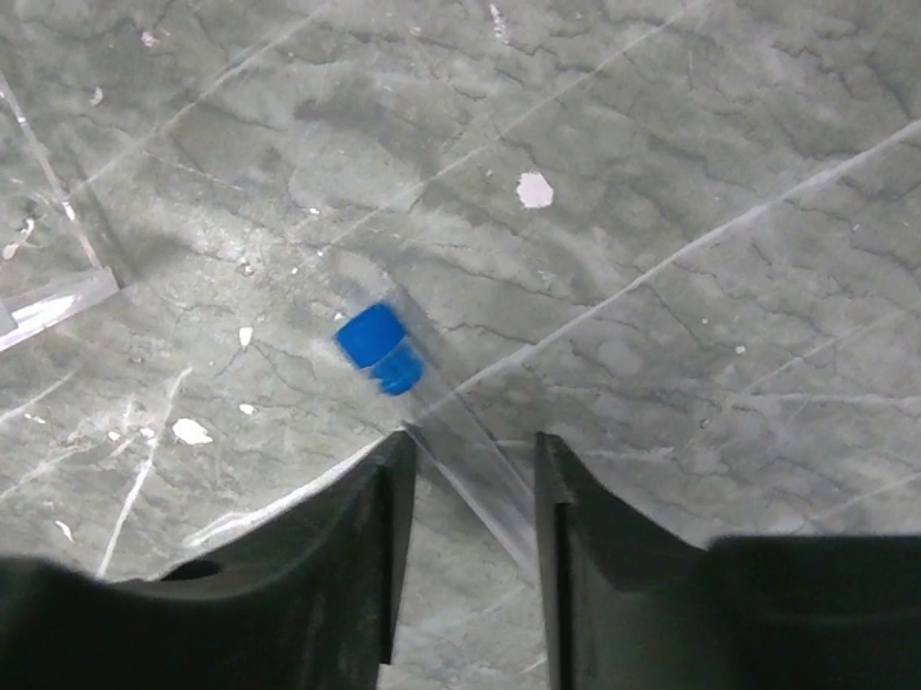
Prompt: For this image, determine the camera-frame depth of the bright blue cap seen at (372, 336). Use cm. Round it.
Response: The depth is 14 cm.

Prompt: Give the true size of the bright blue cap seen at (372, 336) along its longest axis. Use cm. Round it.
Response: Estimated 2 cm.

